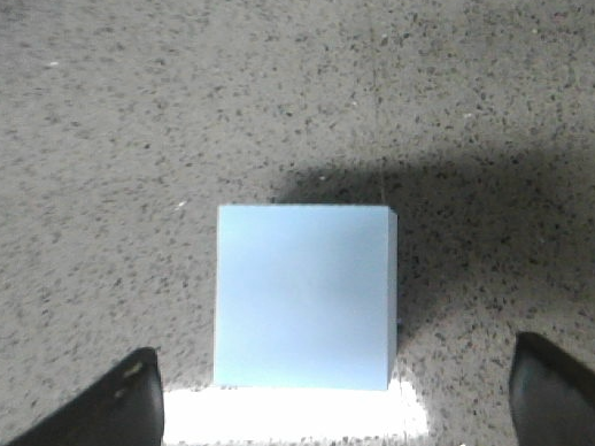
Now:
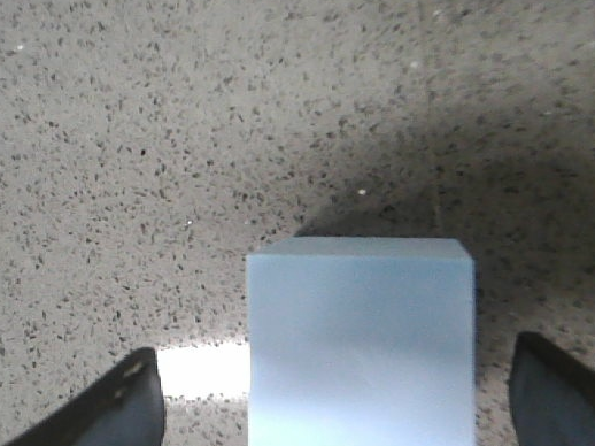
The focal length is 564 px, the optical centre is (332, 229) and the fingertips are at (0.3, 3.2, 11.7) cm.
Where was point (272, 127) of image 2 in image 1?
[252, 125]
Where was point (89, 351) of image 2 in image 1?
[92, 312]
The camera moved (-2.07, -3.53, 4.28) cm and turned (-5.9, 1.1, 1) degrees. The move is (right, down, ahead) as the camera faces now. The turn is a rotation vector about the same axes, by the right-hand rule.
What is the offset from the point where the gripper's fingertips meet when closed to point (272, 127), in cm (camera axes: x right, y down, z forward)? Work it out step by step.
Match in image 1: (252, 125)
Lens distortion: small
With the camera's turn undone = (252, 125) rotated by (5.9, -1.1, -1) degrees = (236, 65)
Parallax in y = 65 - 127 = -62 px
Pixels from centre = 65 - 229 = -164 px
Depth = (focal length · move down - pixels from centre · move ahead) / parallax = (564 · (-3.53) - (-164) · 4.28) / (-62) = (-1990.92 - (-701.92)) / (-62) = -1289 / (-62) = 20.8 cm
Right of the camera = (x - centre x) · depth / focal length = (272 - 332) · 20.8 / 564 = -2.2 cm
Down from the camera = (y - centre y) · depth / focal length = (127 - 229) · 20.8 / 564 = -3.8 cm
Offset = (right, down, depth) - fingertips = (-2.2, -3.8, 20.8) - (0.3, 3.2, 11.7) = (-2.5, -7.0, 9.1) cm
Between the fingers? no
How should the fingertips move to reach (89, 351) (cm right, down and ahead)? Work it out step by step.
Match in image 1: (92, 312)
Lens distortion: small
With the camera's turn undone = (92, 312) rotated by (5.9, -1.1, -1) degrees = (83, 258)
Parallax in y = 258 - 351 = -93 px
Pixels from centre = 258 - 229 = 29 px
Depth = (focal length · move down - pixels from centre · move ahead) / parallax = (564 · (-3.53) - 29 · 4.28) / (-93) = (-1990.92 - 124.12) / (-93) = -2115.04 / (-93) = 22.7 cm
Right of the camera = (x - centre x) · depth / focal length = (89 - 332) · 22.7 / 564 = -9.8 cm
Down from the camera = (y - centre y) · depth / focal length = (351 - 229) · 22.7 / 564 = 4.9 cm
Offset = (right, down, depth) - fingertips = (-9.8, 4.9, 22.7) - (0.3, 3.2, 11.7) = (-10.1, 1.7, 11.0) cm
Between the fingers? no
